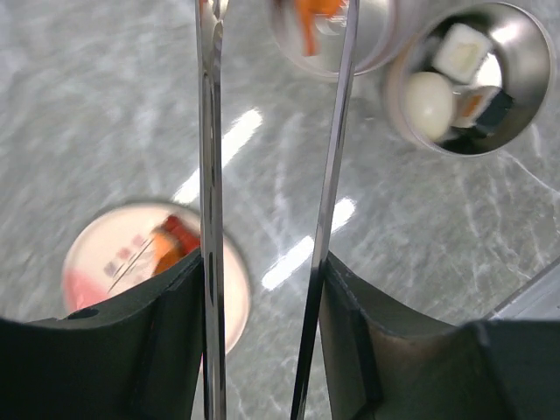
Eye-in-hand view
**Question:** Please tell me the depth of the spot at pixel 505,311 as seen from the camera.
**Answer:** 0.384 metres

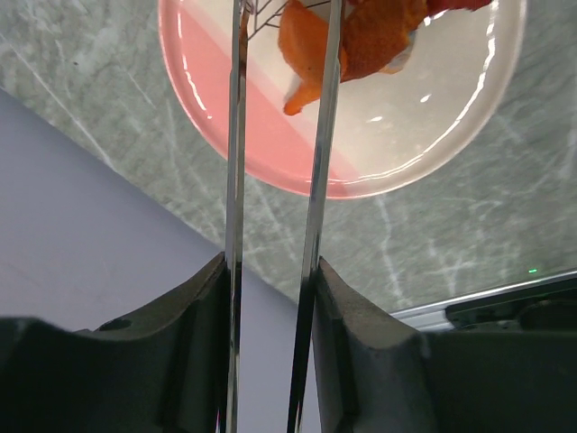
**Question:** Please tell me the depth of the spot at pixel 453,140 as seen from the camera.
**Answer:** 0.236 metres

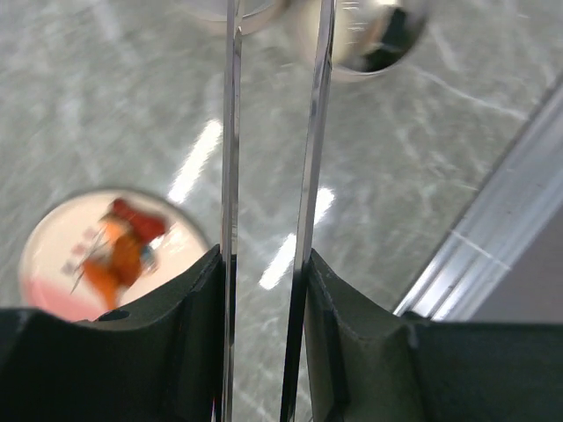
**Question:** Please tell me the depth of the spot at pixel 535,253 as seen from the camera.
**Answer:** 0.412 metres

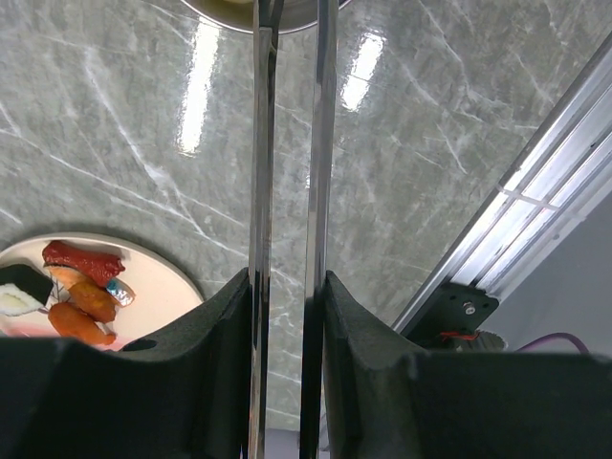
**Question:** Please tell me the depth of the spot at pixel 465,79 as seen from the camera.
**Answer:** 0.251 metres

